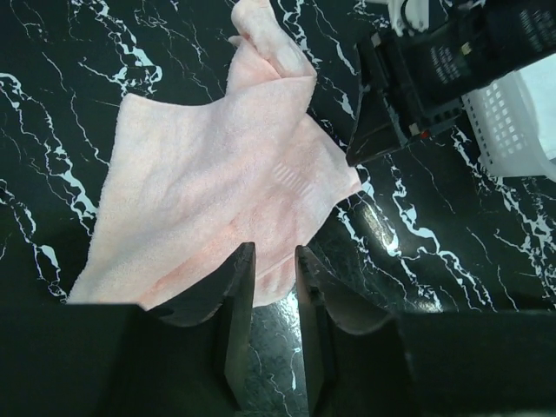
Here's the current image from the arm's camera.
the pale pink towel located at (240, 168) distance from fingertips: 0.204 metres
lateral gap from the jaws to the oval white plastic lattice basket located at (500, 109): right 0.248 metres
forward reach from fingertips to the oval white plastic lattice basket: 0.250 metres
